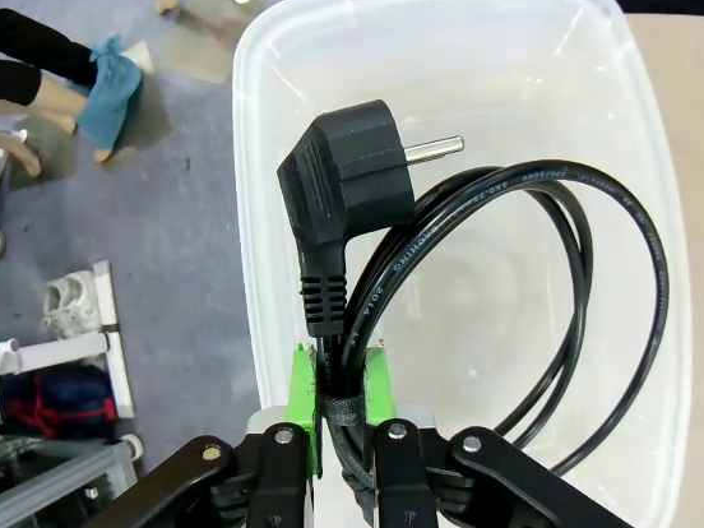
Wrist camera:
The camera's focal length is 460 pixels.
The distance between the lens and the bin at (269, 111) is 23.9 centimetres.
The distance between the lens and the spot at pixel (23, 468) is 119.2 centimetres.
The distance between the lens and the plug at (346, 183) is 11.3 centimetres.
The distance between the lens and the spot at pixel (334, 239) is 12.1 centimetres.
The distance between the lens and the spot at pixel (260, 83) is 22.8 centimetres.
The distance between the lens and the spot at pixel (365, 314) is 13.3 centimetres.
